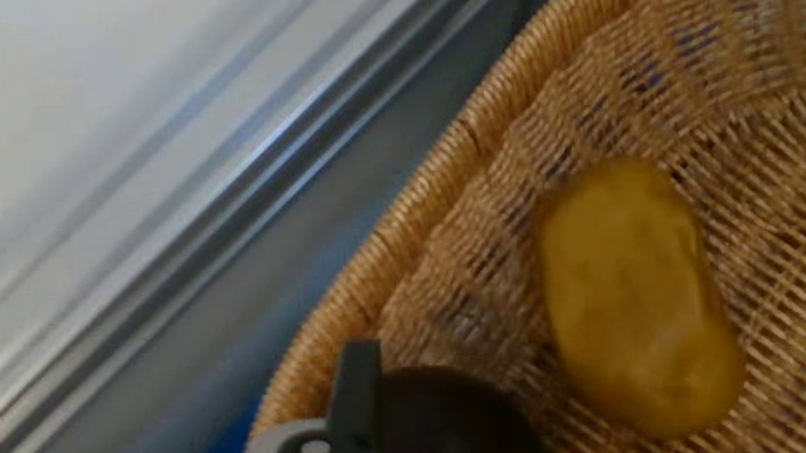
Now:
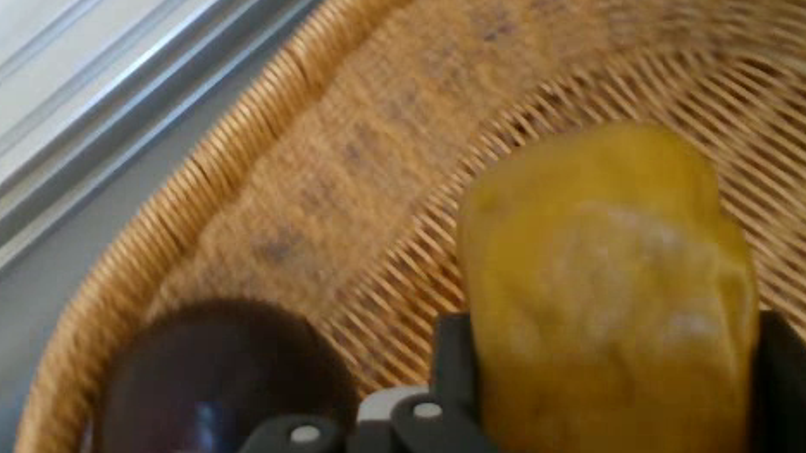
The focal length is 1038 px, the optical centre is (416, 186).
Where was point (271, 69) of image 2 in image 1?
[445, 140]
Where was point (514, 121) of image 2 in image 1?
[670, 169]
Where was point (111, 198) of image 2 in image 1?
[249, 261]
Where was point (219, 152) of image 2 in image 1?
[401, 224]
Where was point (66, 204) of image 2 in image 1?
[211, 270]
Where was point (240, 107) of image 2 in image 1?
[419, 179]
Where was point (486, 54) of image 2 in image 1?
[636, 104]
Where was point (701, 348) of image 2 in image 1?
out of view
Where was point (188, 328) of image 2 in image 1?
[389, 399]
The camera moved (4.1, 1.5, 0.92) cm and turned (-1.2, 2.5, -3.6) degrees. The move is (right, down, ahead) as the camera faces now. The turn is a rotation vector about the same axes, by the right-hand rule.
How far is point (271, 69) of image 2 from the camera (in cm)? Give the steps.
In image 1: (445, 140)
Lens distortion: small
With the camera's turn undone = (445, 140) rotated by (1.2, -2.5, 3.6) degrees = (403, 119)
Shift in x = 403 - 271 = 132 px
Pixels from centre = 403 - 416 = -13 px
Depth = (focal length × move right - pixels from centre × move ahead) / shift = (1038 × 4.1 - (-13) × 0.92) / 132 = (4255.8 - (-11.96)) / 132 = 4267.76 / 132 = 32.3 cm
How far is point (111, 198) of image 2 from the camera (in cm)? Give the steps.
In image 1: (249, 261)
Lens distortion: small
With the camera's turn undone = (249, 261) rotated by (1.2, -2.5, 3.6) degrees = (199, 228)
Shift in x = 199 - 111 = 88 px
Pixels from centre = 199 - 416 = -217 px
Depth = (focal length × move right - pixels from centre × move ahead) / shift = (1038 × 4.1 - (-217) × 0.92) / 88 = (4255.8 - (-199.64)) / 88 = 4455.44 / 88 = 50.6 cm
